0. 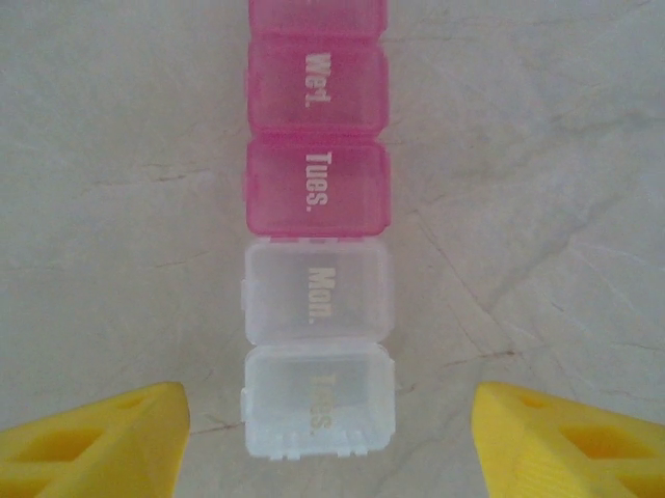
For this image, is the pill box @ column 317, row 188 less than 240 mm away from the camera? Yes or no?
Yes

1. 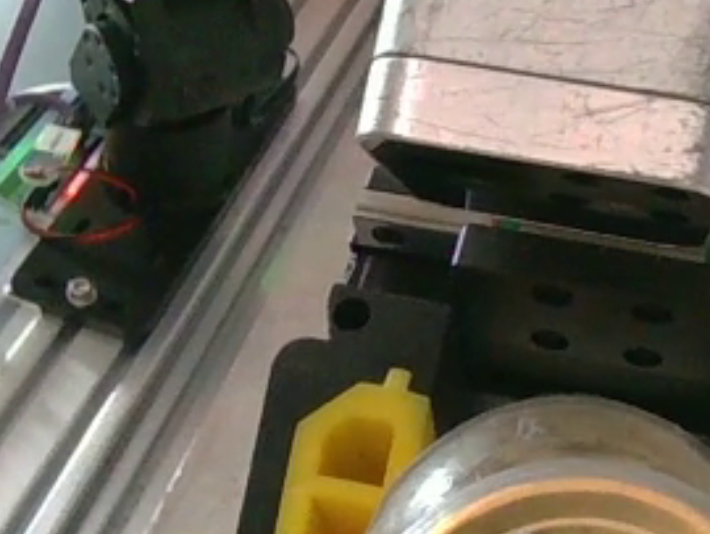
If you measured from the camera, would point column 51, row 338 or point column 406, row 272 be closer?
point column 406, row 272

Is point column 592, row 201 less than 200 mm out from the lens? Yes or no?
Yes

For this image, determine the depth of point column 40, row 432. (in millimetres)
472

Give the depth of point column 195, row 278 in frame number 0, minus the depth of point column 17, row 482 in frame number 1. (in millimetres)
-328

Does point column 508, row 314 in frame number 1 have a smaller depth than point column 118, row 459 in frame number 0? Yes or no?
No

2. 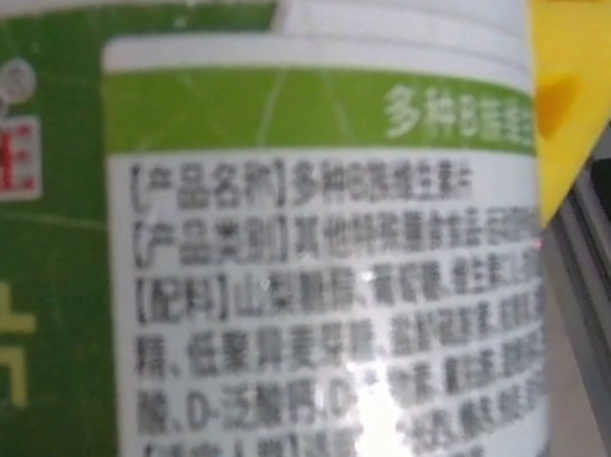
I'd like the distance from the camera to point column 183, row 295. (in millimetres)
42

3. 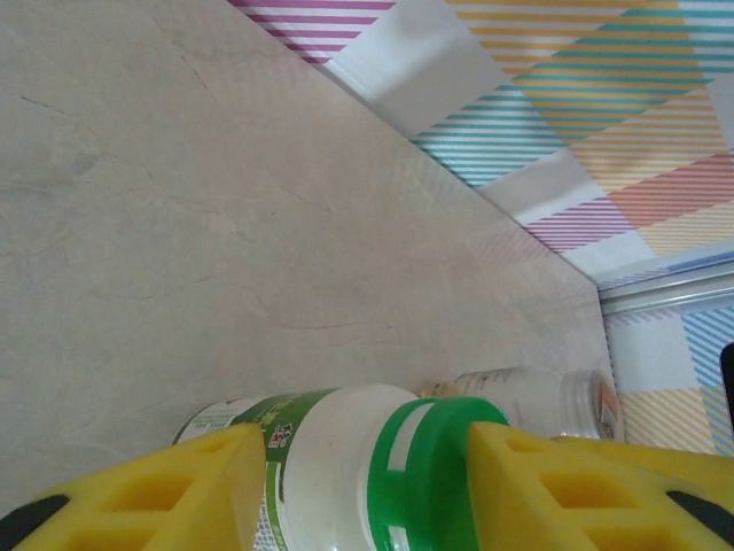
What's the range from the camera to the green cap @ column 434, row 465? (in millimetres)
85

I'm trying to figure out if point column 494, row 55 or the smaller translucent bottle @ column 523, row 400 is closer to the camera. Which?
smaller translucent bottle @ column 523, row 400

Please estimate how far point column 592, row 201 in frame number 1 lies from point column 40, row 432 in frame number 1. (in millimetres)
396

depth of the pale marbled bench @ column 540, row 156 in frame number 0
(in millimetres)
144

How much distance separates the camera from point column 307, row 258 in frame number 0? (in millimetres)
113

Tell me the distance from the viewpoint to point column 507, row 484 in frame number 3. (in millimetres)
69

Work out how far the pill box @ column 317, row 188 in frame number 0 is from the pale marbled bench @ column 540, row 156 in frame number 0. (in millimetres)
86

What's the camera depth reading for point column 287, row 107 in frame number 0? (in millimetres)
112

